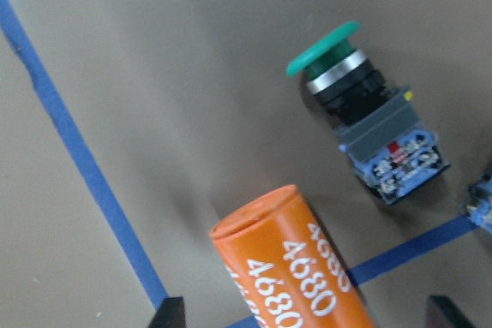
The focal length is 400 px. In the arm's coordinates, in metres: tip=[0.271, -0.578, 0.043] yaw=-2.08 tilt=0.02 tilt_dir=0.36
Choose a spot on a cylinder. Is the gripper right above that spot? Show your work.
Cylinder: at (286, 271)
Spot straight below the gripper: (306, 298)
Gap right in the image ≈ -0.009 m
Gap up in the image ≈ 0.011 m
Image right, in the arm's axes = (cos(yaw), sin(yaw)) = (cos(-2.08), sin(-2.08)) = (-0.487, -0.873)
Image up, in the arm's axes = (-sin(yaw), cos(yaw)) = (0.873, -0.487)
Move = gap right * image right + gap up * image up = -0.009 * (-0.487, -0.873) + 0.011 * (0.873, -0.487) = (0.014, 0.002) m
New position = tip + move = (0.271, -0.578) + (0.014, 0.002) = (0.285, -0.576) m
Length of the move = sqrt(0.014^2 + 0.002^2) = 0.014 m
Lined up (within 0.02 m)? 0.014 < 0.02, so yes
